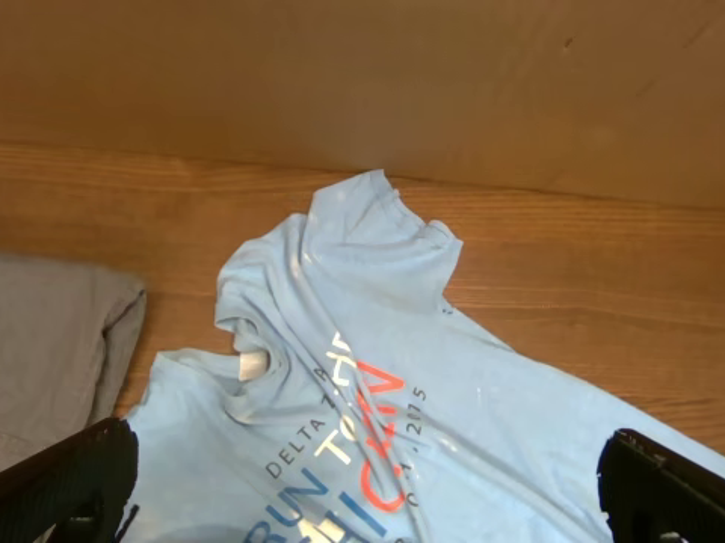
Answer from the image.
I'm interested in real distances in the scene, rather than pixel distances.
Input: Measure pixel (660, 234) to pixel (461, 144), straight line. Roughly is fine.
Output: About 32 cm, straight-line.
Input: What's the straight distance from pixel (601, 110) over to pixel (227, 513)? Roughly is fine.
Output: ~52 cm
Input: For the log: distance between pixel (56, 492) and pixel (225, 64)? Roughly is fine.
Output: Somewhere around 41 cm.
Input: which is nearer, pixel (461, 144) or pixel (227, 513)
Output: Pixel (227, 513) is closer.
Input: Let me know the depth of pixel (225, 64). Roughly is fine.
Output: I'd say 42 cm.
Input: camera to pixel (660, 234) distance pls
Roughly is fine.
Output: 64 cm from the camera.
